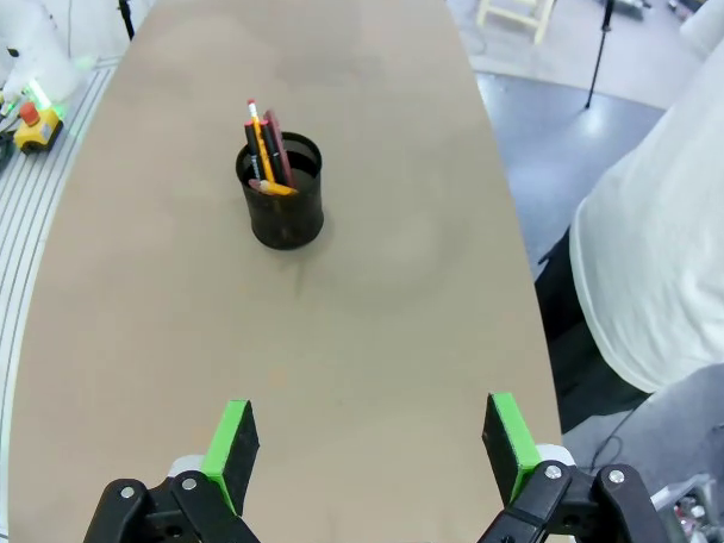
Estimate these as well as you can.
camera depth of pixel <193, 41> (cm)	64
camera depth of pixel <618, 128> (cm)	208
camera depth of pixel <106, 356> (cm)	39
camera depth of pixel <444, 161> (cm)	54
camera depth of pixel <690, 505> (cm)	94
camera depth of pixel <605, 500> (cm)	8
